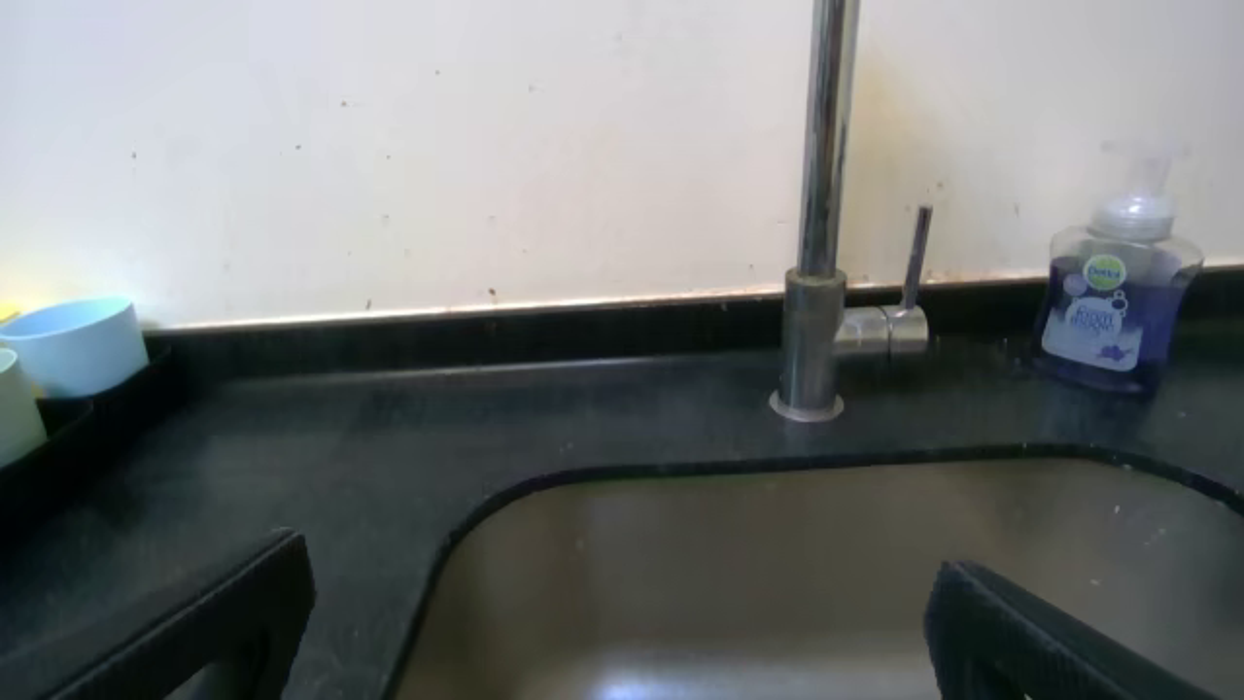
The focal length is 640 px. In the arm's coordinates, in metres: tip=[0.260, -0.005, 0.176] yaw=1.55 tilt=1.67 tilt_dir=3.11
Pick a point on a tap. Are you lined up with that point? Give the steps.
Tap: pixel (827, 214)
Going straight down, the gripper lands: below the image
Offset right in the image ≈ 0.101 m
Offset up in the image ≈ 0.327 m
Image right, in the arm's axes = (cos(yaw), sin(yaw)) = (cos(1.55), sin(1.55)) = (0.021, 1.000)
Image up, in the arm's axes = (-sin(yaw), cos(yaw)) = (-1.000, 0.021)
Move = offset right × image right + offset up × image up = 0.101 × (0.021, 1.000) + 0.327 × (-1.000, 0.021) = (-0.325, 0.108) m
Target = tip + move = (0.260, -0.005) + (-0.325, 0.108) = (-0.065, 0.103) m
Length of the move = √((-0.325)² + 0.108²) = 0.342 m
Lined up (within 0.02 m)? 0.342 ≥ 0.02, so no
